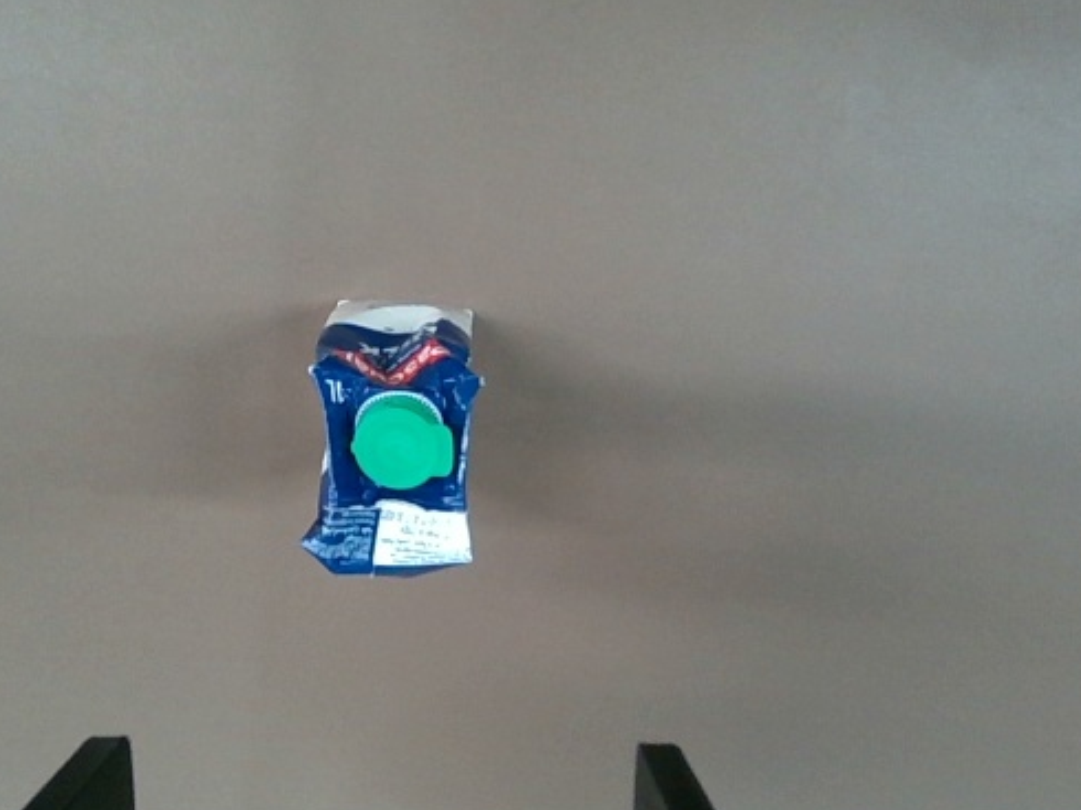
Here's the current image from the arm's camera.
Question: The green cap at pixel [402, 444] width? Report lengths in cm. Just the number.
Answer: 3.4

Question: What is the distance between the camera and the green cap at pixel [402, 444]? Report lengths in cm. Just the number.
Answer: 29.2

